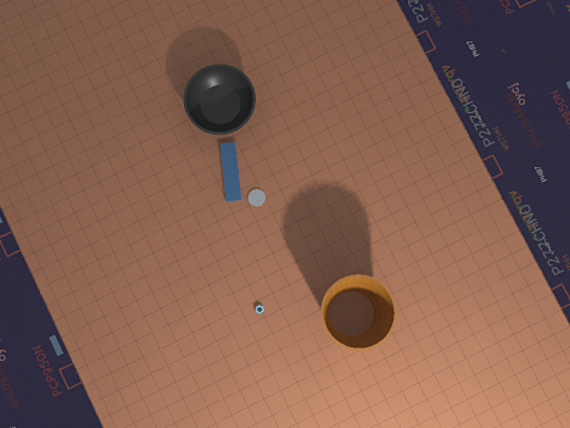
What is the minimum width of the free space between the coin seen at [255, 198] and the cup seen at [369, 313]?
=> Approx. 15 cm.
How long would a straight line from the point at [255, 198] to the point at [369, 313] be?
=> Approx. 21 cm.
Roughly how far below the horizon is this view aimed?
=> Approx. 82 deg.
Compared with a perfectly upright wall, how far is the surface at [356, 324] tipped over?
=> Approx. 90 deg.
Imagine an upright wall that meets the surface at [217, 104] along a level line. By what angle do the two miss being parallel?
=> Approx. 90 deg.
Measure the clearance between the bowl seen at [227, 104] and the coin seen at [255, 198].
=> Approx. 8 cm.
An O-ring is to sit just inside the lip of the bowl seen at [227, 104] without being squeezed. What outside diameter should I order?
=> Approx. 9 cm.
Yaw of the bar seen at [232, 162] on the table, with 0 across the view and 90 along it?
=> Approx. 84 deg.
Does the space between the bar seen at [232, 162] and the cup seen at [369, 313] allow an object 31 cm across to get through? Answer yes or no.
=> No.
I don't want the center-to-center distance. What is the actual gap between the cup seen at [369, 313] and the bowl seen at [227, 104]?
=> Approx. 23 cm.
